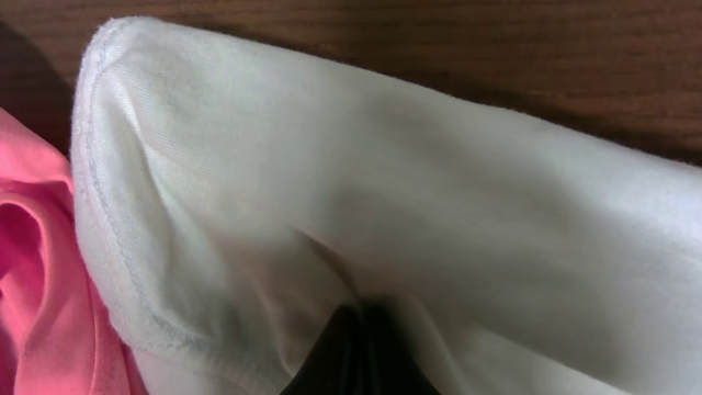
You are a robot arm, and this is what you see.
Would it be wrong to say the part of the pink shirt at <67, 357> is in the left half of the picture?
no
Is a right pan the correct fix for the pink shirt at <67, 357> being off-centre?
no
